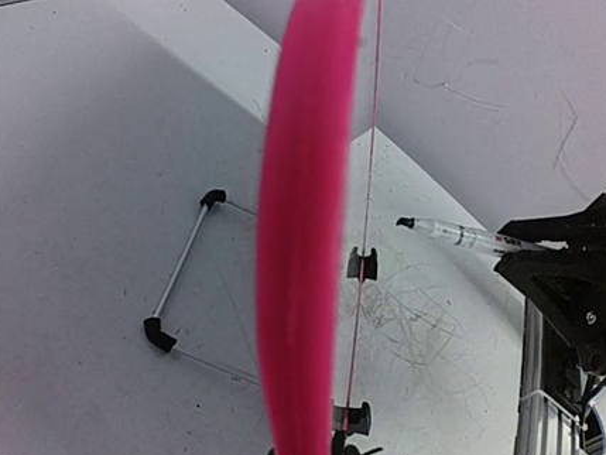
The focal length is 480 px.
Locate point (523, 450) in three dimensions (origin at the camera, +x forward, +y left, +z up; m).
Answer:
(0.429, -0.228, -0.233)

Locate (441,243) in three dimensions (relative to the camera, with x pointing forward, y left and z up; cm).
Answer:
(59.1, -17.5, -2.1)

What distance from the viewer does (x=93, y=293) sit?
292 mm

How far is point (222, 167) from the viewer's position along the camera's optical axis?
44.4 cm

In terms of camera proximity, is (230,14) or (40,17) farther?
(230,14)

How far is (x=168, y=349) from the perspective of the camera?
0.973 feet

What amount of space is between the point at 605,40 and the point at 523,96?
14.9 centimetres

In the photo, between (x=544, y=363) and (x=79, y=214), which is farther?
(x=544, y=363)

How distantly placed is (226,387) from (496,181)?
0.551 meters

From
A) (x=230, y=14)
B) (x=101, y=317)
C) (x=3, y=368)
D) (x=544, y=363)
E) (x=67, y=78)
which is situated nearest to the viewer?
(x=3, y=368)

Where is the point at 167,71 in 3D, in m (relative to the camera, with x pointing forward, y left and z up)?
(0.488, 0.147, 0.168)

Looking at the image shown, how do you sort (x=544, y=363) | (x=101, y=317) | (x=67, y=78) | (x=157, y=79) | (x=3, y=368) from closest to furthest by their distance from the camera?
1. (x=3, y=368)
2. (x=101, y=317)
3. (x=67, y=78)
4. (x=157, y=79)
5. (x=544, y=363)

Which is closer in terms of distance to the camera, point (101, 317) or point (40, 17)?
point (101, 317)

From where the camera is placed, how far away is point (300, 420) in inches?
1.98

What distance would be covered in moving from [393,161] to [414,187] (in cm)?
4.7

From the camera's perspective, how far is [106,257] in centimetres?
31.3

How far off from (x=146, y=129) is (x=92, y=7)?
0.684ft

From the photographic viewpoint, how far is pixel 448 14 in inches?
24.23

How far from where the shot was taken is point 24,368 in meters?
0.236

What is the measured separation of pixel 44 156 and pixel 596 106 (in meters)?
0.672

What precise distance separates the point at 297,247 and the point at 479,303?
0.568 metres

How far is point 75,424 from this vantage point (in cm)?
23.4

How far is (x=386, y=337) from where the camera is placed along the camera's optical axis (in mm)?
428
